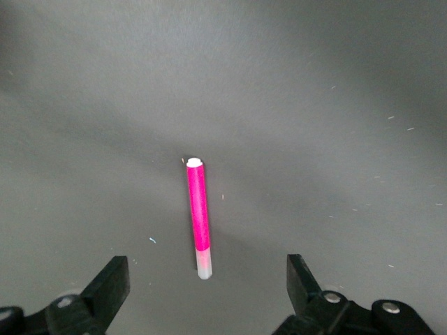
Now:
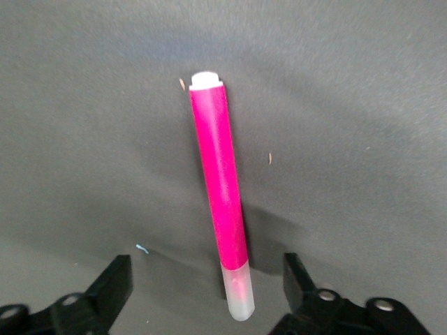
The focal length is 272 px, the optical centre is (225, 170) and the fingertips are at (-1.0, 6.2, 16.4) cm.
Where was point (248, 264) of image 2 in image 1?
[210, 247]
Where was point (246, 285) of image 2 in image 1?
[208, 259]
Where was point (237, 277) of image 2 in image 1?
[204, 255]
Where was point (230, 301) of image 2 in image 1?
[199, 268]
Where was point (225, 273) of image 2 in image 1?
[197, 253]
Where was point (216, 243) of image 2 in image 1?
[194, 237]
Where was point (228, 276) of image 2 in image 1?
[198, 254]
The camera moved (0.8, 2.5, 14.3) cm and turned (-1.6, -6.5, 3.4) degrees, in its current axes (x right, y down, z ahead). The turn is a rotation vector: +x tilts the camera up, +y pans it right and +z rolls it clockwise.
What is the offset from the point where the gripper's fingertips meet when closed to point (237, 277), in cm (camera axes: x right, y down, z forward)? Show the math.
Same point in image 1: (204, 255)
Lens distortion: small
Without the rotation = (204, 255) rotated by (1.6, 6.5, -3.4) degrees = (240, 247)
Shift in y = 247 - 277 = -30 px
Pixels from centre = 247 - 170 = 77 px
Depth = (focal length * move down - pixels from centre * move ahead) / shift = (272 * 2.5 - 77 * 14.3) / (-30) = (680 - 1101.1) / (-30) = -421.1 / (-30) = 14.0 cm
Right of the camera = (x - centre x) * depth / focal length = (237 - 225) * 14.0 / 272 = 0.6 cm
Down from the camera = (y - centre y) * depth / focal length = (277 - 170) * 14.0 / 272 = 5.5 cm
Offset = (right, down, depth) - fingertips = (0.6, 5.5, 14.0) - (-1.0, 6.2, 16.4) = (1.6, -0.7, -2.4) cm
Between the fingers? yes
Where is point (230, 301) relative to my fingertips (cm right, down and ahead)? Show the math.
Same point in image 1: (199, 268)
Lens distortion: small
Without the rotation = (199, 268) rotated by (1.6, 6.5, -3.4) degrees = (236, 260)
Shift in y = 260 - 301 = -41 px
Pixels from centre = 260 - 170 = 90 px
Depth = (focal length * move down - pixels from centre * move ahead) / shift = (272 * 2.5 - 90 * 14.3) / (-41) = (680 - 1287) / (-41) = -607 / (-41) = 14.8 cm
Right of the camera = (x - centre x) * depth / focal length = (230 - 225) * 14.8 / 272 = 0.3 cm
Down from the camera = (y - centre y) * depth / focal length = (301 - 170) * 14.8 / 272 = 7.1 cm
Offset = (right, down, depth) - fingertips = (0.3, 7.1, 14.8) - (-1.0, 6.2, 16.4) = (1.3, 0.9, -1.6) cm
Between the fingers? yes
